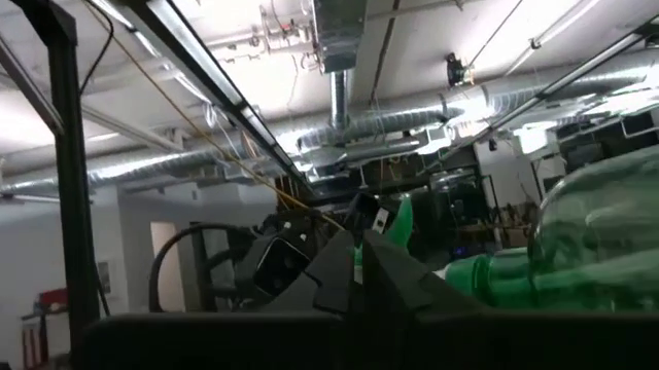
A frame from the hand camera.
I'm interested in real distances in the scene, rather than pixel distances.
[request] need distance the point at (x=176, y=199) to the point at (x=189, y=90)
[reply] 2.86 metres
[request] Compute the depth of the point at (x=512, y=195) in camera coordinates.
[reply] 5.58 metres
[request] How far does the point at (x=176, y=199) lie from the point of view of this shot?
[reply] 5.79 metres
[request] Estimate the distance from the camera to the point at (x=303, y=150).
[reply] 5.12 metres
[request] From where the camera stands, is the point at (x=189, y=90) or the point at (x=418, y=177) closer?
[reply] The point at (x=189, y=90)
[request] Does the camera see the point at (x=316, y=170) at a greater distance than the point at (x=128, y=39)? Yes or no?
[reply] Yes
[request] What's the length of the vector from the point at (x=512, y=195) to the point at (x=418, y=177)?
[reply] 1.57 metres
